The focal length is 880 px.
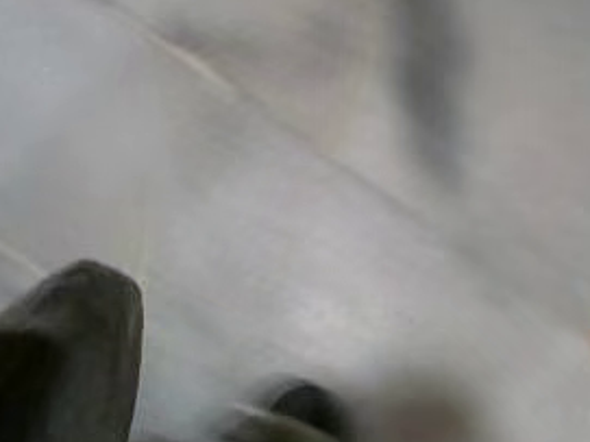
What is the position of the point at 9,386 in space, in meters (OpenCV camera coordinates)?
(-0.022, 0.013, 0.067)

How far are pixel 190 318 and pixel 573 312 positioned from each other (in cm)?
27.4

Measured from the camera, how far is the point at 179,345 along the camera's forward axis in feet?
2.093

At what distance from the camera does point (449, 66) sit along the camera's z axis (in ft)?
2.167

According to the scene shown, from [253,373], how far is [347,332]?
2.87 inches

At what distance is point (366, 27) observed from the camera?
0.670 meters

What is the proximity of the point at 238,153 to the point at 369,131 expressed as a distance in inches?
3.84

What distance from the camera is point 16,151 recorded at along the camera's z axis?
670 mm

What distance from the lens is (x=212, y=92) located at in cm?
66.8

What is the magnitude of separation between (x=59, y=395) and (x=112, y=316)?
2.1cm

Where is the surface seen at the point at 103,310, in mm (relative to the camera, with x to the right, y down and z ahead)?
(-19, 9, 89)

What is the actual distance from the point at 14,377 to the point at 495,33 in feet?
2.089

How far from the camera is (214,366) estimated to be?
0.634 metres

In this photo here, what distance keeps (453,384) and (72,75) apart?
36.4 cm

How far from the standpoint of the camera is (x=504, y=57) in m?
0.659

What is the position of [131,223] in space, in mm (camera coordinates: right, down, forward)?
(-120, 3, 655)

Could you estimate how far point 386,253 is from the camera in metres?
0.640

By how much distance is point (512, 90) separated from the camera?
0.655m
